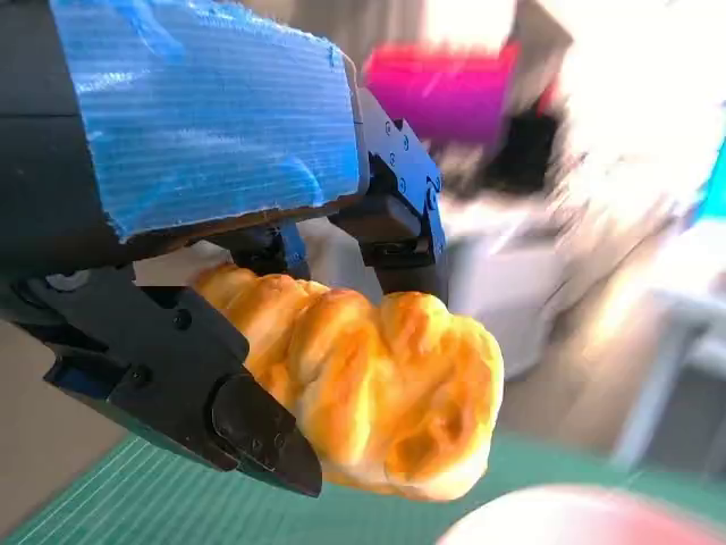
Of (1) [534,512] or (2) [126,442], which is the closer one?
(1) [534,512]

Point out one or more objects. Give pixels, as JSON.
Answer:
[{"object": "roll", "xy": [363, 391]}]

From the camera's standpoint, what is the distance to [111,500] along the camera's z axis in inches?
11.59

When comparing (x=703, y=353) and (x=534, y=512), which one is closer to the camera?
(x=534, y=512)

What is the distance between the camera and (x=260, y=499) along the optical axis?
316mm

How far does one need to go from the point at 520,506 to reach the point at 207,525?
199mm

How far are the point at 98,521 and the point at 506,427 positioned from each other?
1205 millimetres

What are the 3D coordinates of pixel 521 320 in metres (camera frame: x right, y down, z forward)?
(0.507, 0.144, 1.412)

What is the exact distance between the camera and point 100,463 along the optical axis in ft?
1.06

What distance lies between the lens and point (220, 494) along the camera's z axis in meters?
0.31

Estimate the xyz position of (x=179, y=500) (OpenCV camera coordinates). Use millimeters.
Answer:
(-125, 155, 304)

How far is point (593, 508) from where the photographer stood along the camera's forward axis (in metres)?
0.23

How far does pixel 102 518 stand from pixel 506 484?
30.1 cm

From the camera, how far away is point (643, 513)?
230 mm

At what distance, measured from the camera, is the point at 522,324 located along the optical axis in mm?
1424

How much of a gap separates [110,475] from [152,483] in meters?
0.03

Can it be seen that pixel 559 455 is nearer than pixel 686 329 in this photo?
Yes

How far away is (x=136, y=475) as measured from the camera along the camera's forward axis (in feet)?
1.04
